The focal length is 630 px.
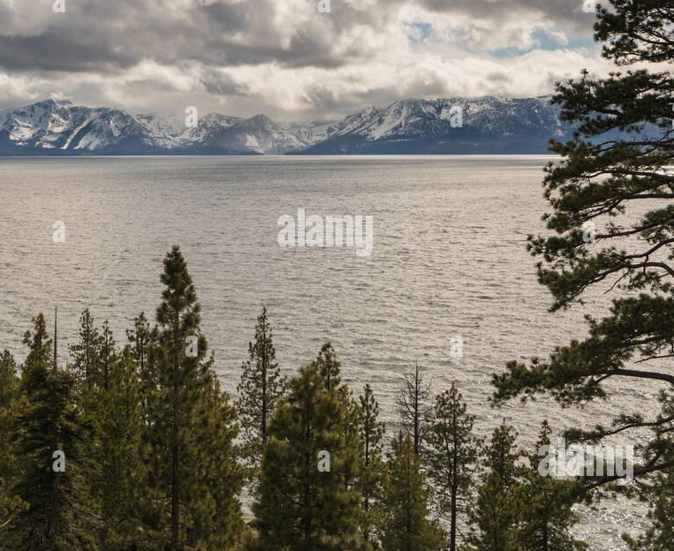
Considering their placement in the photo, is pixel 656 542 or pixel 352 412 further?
pixel 352 412

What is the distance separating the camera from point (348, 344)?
69.4 metres

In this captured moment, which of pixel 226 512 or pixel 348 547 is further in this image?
pixel 226 512

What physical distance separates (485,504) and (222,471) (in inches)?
629

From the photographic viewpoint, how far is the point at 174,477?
2239 centimetres

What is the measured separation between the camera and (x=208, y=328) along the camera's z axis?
74727 millimetres

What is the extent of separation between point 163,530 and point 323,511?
733 cm

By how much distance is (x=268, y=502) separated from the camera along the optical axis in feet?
66.3

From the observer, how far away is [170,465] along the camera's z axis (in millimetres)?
22685

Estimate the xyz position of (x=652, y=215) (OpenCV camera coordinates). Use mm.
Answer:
(6790, -1297, 13634)

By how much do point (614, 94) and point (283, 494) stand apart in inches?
599

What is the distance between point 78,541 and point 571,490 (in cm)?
2531

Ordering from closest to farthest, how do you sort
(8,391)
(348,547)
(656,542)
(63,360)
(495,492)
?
(348,547), (656,542), (495,492), (8,391), (63,360)

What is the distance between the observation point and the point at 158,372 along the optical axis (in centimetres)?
2250

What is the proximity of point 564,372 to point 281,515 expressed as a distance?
10619 millimetres

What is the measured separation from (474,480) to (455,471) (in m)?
7.17

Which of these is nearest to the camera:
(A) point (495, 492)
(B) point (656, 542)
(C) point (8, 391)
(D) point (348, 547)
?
(D) point (348, 547)

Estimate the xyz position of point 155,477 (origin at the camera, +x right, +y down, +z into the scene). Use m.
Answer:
(-7.29, 8.08, 24.88)

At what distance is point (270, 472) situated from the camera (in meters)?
20.4

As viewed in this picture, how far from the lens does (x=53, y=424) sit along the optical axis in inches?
1142

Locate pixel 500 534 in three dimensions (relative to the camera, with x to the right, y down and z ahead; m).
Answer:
(9.01, 14.37, 34.85)

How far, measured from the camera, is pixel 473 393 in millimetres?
56283

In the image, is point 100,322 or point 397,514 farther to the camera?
point 100,322
